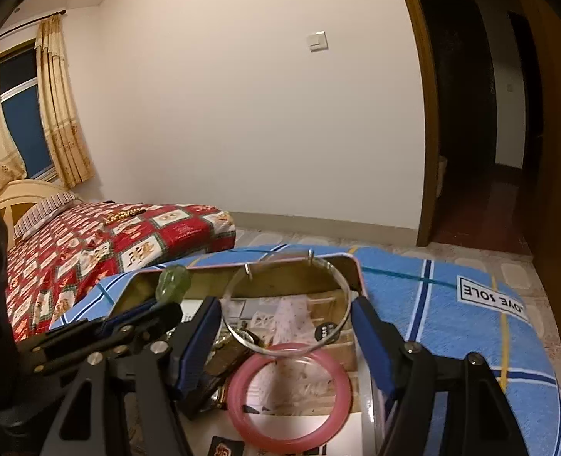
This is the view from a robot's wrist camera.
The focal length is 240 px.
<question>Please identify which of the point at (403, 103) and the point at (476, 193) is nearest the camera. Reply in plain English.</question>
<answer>The point at (403, 103).</answer>
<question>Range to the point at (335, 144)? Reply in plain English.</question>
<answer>Maybe 106.0 cm.</answer>
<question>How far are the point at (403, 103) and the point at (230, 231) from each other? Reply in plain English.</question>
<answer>It's about 89.8 cm.</answer>
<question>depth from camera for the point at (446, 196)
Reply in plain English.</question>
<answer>Somewhere near 154.4 cm.</answer>
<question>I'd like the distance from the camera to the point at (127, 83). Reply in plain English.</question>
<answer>Close to 132.4 cm.</answer>
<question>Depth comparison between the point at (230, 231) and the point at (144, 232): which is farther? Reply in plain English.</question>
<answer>I think the point at (230, 231).</answer>
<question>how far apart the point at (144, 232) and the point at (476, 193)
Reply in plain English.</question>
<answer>Roughly 228.5 cm in a straight line.</answer>
